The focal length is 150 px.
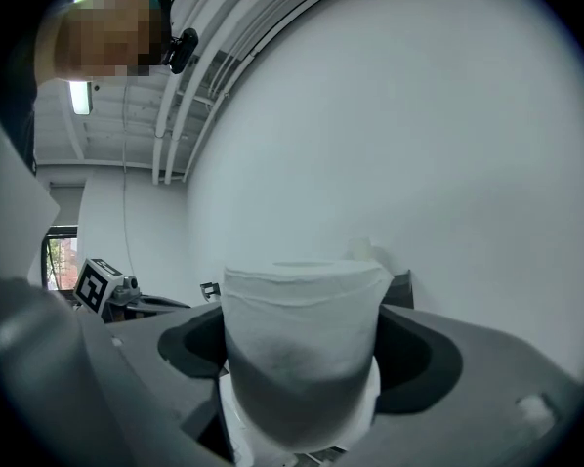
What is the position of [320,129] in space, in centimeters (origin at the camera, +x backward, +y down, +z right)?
(-40.0, -32.6, 8.8)

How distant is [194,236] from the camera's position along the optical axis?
1471 millimetres

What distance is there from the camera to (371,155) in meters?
0.307

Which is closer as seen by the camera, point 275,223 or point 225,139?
point 275,223

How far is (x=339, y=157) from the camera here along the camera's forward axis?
1.199 feet

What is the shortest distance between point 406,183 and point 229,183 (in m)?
0.874

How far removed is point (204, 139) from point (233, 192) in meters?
1.198

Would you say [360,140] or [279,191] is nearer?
[360,140]

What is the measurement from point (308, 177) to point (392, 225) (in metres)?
0.277

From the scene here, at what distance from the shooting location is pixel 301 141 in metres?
0.453

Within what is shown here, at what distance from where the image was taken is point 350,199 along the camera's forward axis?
352mm

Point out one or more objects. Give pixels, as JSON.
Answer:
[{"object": "holder", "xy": [402, 285]}, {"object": "new roll", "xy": [302, 343]}]

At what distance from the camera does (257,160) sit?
63.0cm

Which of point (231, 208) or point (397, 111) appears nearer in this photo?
point (397, 111)

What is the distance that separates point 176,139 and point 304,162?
164.4cm

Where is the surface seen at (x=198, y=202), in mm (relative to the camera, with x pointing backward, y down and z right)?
(-1350, -309, -946)

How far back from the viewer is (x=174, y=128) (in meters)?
1.047

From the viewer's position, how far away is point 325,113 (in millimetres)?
384
